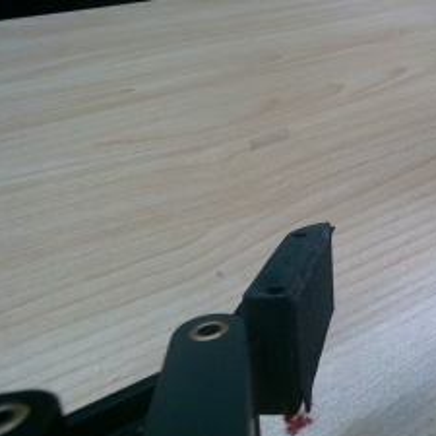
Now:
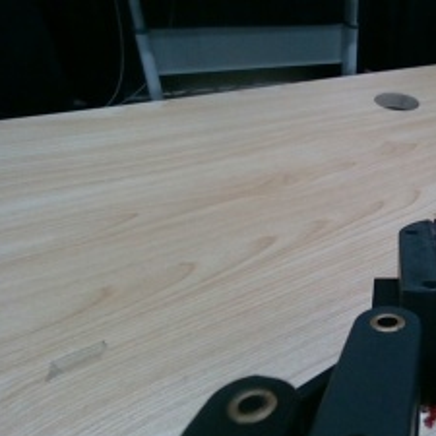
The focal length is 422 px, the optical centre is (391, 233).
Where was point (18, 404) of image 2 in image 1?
[236, 161]
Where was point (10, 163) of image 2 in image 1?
[164, 28]
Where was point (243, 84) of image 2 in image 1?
hidden
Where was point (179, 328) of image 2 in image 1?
[344, 121]
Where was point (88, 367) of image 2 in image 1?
[279, 143]
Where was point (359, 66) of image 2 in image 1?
out of view
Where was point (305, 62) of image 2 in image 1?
out of view
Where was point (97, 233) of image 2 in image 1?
[253, 68]
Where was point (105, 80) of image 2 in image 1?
hidden
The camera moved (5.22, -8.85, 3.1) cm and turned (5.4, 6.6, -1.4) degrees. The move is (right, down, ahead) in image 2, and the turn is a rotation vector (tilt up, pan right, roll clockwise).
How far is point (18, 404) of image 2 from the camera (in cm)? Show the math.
In image 1: (236, 161)
Lens distortion: small
With the camera's turn undone = (236, 161) rotated by (-5.4, -6.6, 1.4) degrees = (182, 194)
Shift in y = 194 − 404 = -210 px
Pixels from centre = 194 − 233 = -39 px
Depth = (focal length × move down − pixels from centre × move ahead) ÷ shift = (422 × (-8.85) − (-39) × 3.1) ÷ (-210) = (-3734.7 − (-120.9)) ÷ (-210) = -3613.8 ÷ (-210) = 17.2 cm
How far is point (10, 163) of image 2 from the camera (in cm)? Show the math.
In image 1: (164, 28)
Lens distortion: too large to triangulate
Depth ≈ 29.6 cm
